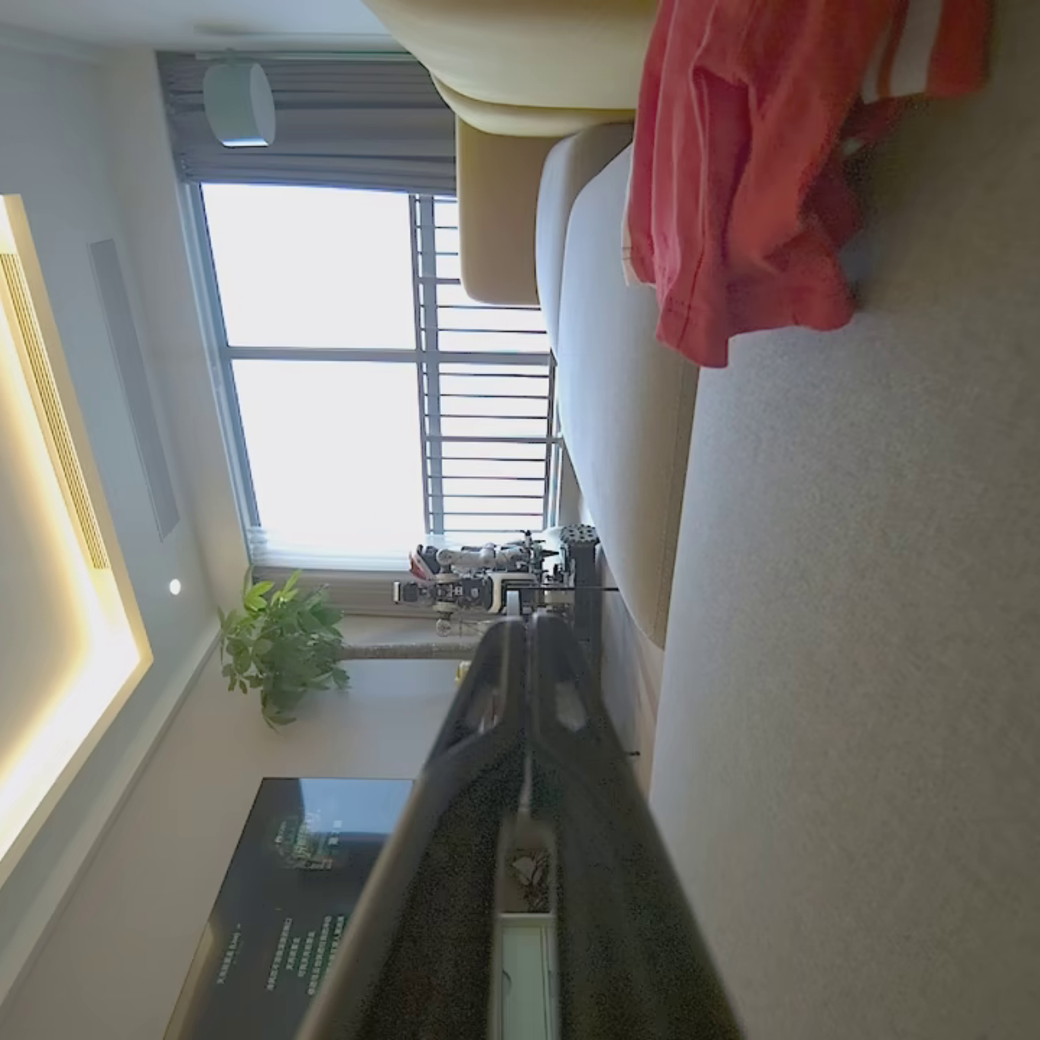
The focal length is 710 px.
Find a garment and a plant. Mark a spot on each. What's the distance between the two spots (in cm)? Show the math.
Garment: pixel (748, 175), depth ≈ 19.3 cm
Plant: pixel (285, 642), depth ≈ 387.2 cm
Gap across the image ≈ 141.0 cm
Depth gap = 387.2 - 19.3 = 367.9 cm
Total distance = √(gap across the image² + depth gap²) = √(141.0² + 367.9²) = 394.0 cm
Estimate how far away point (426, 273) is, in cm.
391.1
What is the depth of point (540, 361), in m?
4.149
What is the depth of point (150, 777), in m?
3.513
